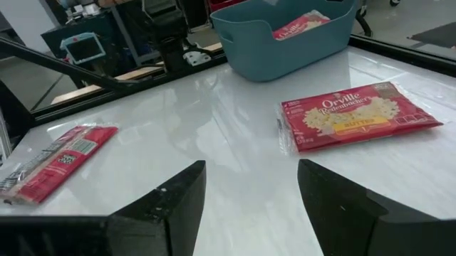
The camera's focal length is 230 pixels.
Q: Suppose the camera faces due south. Is the red snack packet seen at (363, 113) on the west or east side of the barcode seen at (83, 146)?
A: east
B: west
A: B
Q: For a person facing the camera, which one is on their left, the barcode seen at (83, 146) or the red snack packet seen at (363, 113)?
A: the red snack packet
B: the barcode
A: A
